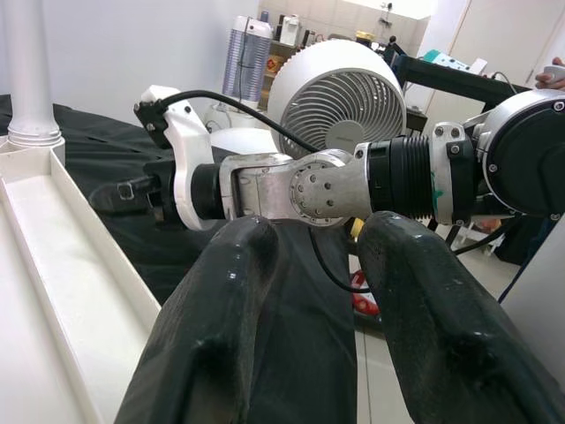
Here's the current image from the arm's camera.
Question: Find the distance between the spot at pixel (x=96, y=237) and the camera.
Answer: The spot at pixel (x=96, y=237) sits about 30.0 centimetres away.

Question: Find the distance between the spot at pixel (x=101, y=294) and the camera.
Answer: The spot at pixel (x=101, y=294) sits about 26.2 centimetres away.

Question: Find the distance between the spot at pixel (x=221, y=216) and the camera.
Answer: The spot at pixel (x=221, y=216) sits about 31.9 centimetres away.

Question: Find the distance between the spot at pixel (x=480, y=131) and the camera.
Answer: The spot at pixel (x=480, y=131) sits about 23.6 centimetres away.

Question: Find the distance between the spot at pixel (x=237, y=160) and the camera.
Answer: The spot at pixel (x=237, y=160) sits about 30.2 centimetres away.

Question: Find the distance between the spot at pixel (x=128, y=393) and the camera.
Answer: The spot at pixel (x=128, y=393) sits about 5.7 centimetres away.

